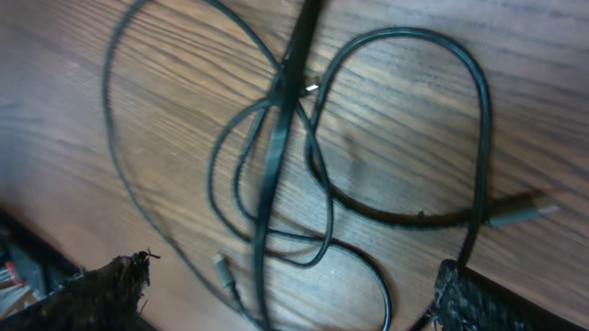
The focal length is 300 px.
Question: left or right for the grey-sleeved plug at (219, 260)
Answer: left

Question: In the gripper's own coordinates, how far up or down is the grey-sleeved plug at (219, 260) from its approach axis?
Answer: 11.8 cm down

